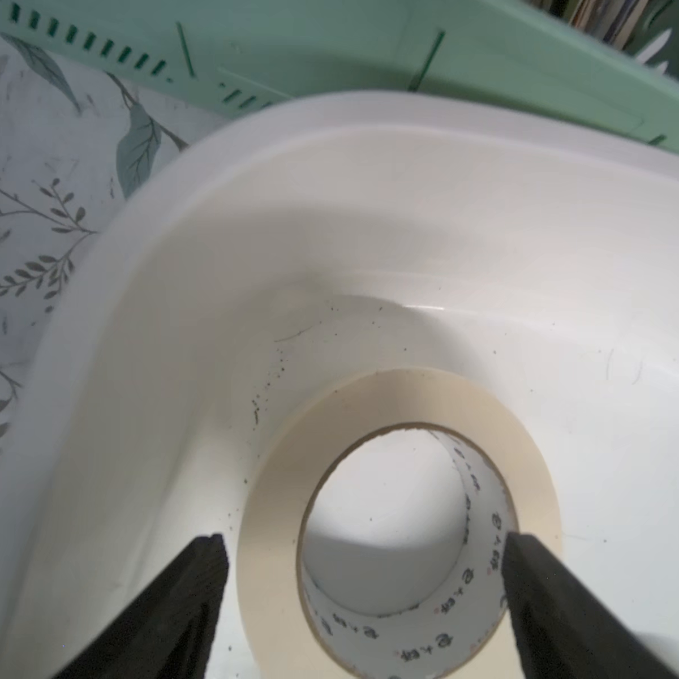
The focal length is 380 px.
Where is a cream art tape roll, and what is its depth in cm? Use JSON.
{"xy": [309, 637], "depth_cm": 12.1}
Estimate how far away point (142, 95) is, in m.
0.16
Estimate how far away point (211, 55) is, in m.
0.14
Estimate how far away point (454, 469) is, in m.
0.17
